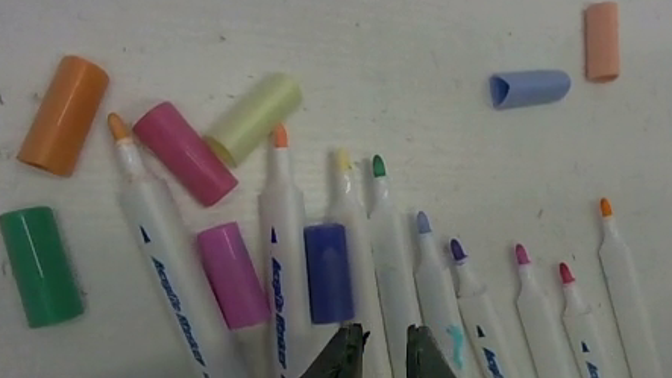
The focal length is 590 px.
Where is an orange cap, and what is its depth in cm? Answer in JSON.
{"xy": [50, 148], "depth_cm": 15.0}
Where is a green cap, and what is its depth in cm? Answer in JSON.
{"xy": [50, 299], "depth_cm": 15.1}
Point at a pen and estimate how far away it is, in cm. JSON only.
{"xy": [149, 205], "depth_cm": 16.3}
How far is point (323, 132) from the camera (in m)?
0.19
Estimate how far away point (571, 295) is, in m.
0.23
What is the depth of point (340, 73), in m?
0.20
